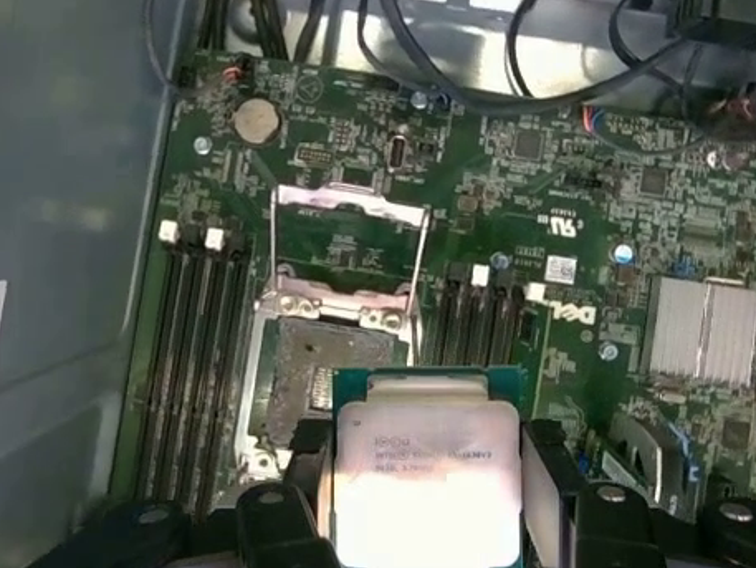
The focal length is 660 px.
Query: Turn this photo 90° to the right: does the silver heatsink end up above or below the coin battery @ (257, 123)?
Options: below | above
Result: below
Query: Does a tool sliding straight from the held cpu to the coin battery @ (257, 123) move toward the image's right edge?
Options: yes | no
Result: no
Query: If I drag the held cpu straight away from the silver heatsink, which way does it move in the image, left or right?
Options: left | right
Result: left
Query: If a depth image from this camera shows near things brighter, would the held cpu appear brighter than the silver heatsink?
Options: no | yes
Result: yes
